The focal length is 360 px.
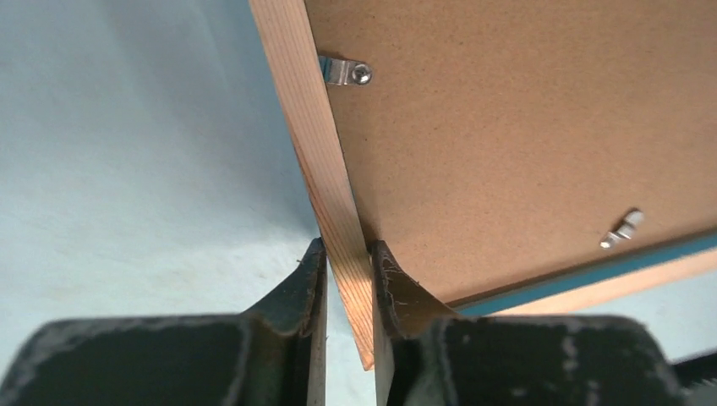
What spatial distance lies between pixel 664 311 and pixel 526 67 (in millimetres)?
198

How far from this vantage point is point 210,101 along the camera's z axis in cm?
12.7

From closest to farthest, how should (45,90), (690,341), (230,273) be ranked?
(45,90) < (230,273) < (690,341)

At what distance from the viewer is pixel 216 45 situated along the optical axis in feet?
0.391

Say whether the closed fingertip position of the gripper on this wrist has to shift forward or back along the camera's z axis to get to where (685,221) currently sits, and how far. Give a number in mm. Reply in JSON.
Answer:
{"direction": "forward", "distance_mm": 39}

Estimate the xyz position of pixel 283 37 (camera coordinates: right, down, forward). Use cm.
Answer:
(-2.3, -5.0, 10.8)

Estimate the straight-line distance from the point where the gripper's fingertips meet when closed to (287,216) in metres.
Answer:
0.032

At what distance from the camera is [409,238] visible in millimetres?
161

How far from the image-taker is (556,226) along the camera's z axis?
174 mm

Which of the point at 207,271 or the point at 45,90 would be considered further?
the point at 207,271

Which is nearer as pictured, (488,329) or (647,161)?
(488,329)

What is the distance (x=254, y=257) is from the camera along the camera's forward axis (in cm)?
15.8

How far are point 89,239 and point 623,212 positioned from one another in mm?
240

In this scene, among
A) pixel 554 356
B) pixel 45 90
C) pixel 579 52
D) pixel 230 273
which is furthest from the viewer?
pixel 230 273

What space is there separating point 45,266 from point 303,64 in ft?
0.431

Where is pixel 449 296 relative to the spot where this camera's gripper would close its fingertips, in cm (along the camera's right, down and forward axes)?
(4.6, 2.8, 3.2)

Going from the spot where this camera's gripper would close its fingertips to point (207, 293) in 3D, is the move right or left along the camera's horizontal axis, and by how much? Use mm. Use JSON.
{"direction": "left", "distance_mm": 67}

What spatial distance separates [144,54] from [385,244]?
10.7 centimetres

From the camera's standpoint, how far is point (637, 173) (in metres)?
0.168

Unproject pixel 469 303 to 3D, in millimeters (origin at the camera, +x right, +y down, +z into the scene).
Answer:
(55, 50, 183)

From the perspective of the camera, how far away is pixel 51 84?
116 millimetres

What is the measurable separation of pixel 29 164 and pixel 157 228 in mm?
46

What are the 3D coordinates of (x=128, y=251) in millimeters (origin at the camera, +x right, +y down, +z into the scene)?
(-94, 19, 146)

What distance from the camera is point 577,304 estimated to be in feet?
0.631

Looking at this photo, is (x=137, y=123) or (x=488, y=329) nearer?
(x=488, y=329)

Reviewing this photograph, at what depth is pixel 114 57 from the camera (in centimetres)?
11.6

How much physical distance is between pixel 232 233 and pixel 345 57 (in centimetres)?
8.3
